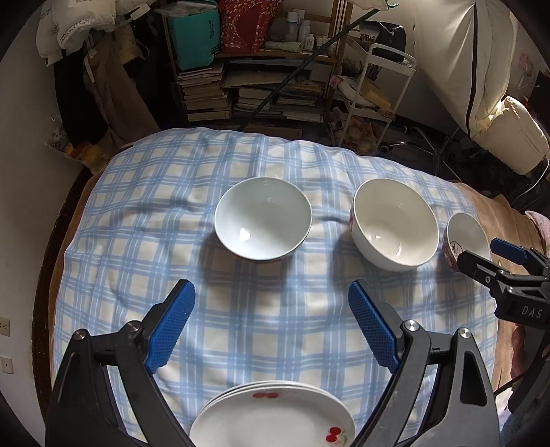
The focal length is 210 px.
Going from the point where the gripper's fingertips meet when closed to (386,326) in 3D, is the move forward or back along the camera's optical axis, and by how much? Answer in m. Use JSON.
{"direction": "back", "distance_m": 0.063}

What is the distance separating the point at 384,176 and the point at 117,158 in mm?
554

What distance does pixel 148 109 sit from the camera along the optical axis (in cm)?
74.4

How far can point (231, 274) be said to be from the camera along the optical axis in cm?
24.7

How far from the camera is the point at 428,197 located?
0.329 meters

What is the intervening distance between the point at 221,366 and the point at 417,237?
31.4 centimetres

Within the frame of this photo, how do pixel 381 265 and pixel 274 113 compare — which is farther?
pixel 274 113

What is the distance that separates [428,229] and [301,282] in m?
0.197

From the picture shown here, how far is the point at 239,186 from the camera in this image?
0.263 meters

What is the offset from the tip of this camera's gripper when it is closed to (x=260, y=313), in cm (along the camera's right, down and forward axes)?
(-1.4, 6.7, 9.5)

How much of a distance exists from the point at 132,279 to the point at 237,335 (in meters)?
0.158

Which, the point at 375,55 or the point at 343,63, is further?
the point at 343,63

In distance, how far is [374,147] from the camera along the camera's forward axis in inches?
33.53

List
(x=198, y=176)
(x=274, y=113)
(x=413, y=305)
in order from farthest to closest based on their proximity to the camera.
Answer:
1. (x=274, y=113)
2. (x=198, y=176)
3. (x=413, y=305)

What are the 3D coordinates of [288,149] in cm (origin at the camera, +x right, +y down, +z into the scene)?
(2.9, -13.2, 36.0)

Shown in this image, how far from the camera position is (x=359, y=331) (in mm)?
222

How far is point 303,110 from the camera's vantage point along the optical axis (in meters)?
0.889

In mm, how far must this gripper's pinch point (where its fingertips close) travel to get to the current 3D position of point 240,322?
127

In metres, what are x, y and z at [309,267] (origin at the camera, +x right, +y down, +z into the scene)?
(0.045, 0.053, 0.251)

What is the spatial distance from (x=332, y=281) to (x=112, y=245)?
32.3 centimetres

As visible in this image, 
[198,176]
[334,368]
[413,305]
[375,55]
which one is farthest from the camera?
[375,55]

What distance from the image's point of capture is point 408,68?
45.4 centimetres

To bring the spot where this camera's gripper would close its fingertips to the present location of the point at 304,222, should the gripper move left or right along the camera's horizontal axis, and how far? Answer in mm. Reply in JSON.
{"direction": "right", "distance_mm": 37}

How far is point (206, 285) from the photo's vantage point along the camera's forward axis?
236mm

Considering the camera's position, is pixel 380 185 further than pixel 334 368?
Yes

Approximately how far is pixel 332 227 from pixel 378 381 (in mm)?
226

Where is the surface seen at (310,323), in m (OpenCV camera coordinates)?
(0.043, 0.113, 0.221)
